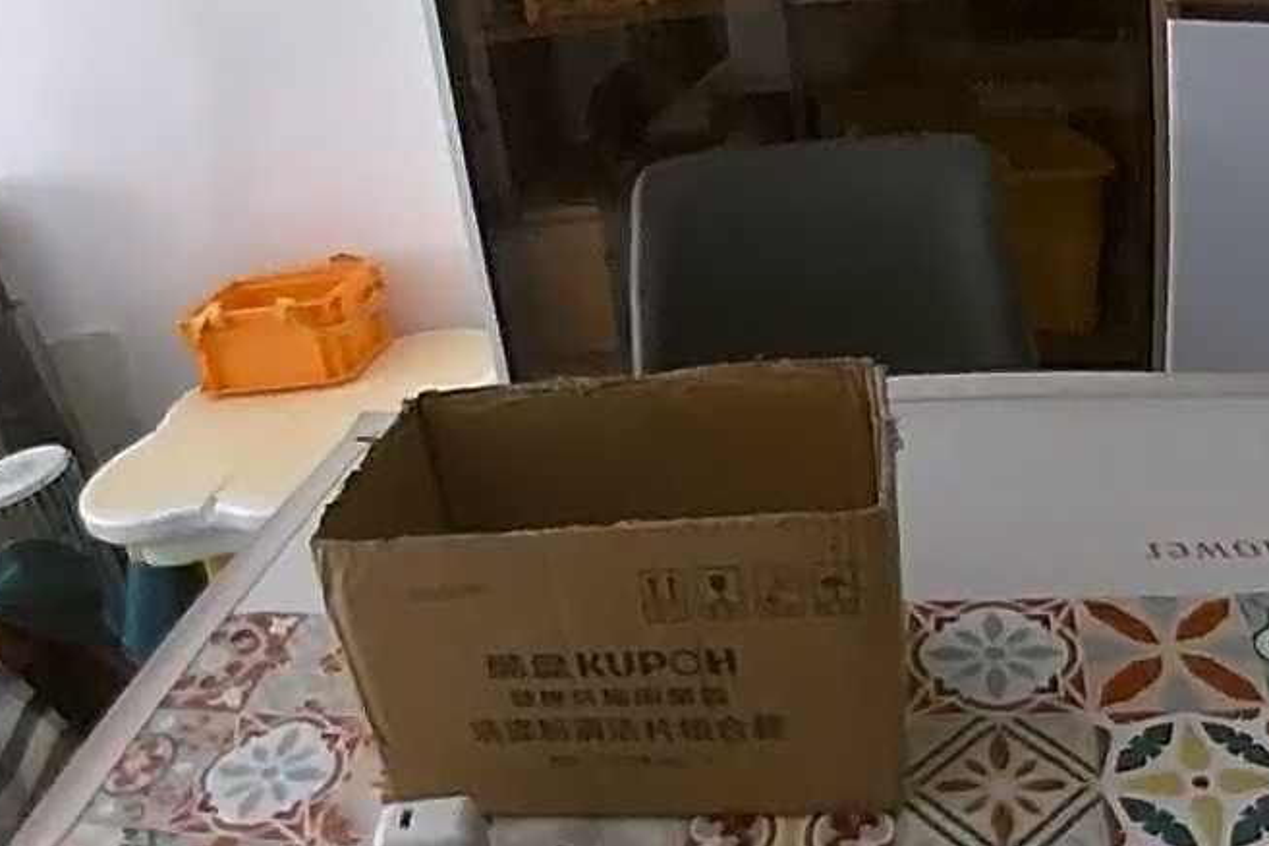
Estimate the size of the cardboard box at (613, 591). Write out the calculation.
Real size ≈ 23.0 cm
Opposite edges: (326, 598), (899, 585)
Size in pixels = √((899 - 326)² + (598 - 585)²) = 573 px
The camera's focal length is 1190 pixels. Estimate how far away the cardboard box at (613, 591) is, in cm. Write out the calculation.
Depth = focal length · real size / size in pixels = 1190 · 23.0 / 573 = 47.8 cm
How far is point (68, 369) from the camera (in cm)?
207.0
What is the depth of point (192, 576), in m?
1.624
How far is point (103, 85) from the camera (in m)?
1.761
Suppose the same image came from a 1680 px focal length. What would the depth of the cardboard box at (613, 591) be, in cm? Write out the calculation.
Depth = focal length · real size / size in pixels = 1680 · 23.0 / 573 = 67.4 cm
